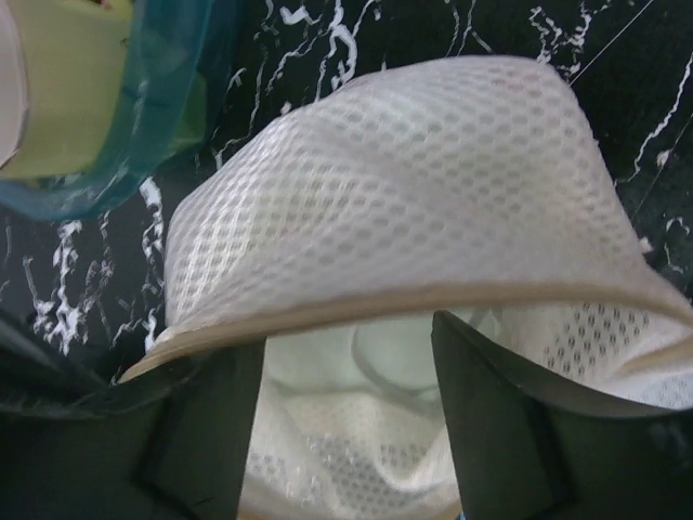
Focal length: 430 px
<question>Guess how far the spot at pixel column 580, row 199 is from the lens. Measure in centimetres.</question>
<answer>11 centimetres</answer>
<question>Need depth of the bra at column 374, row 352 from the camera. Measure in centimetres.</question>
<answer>19 centimetres</answer>
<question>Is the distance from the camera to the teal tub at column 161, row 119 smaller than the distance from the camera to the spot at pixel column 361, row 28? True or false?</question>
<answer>true</answer>
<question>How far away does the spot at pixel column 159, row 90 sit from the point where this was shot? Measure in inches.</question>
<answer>7 inches</answer>
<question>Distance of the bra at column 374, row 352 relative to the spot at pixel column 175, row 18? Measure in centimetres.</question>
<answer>16 centimetres</answer>
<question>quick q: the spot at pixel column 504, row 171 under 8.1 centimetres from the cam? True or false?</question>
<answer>false</answer>
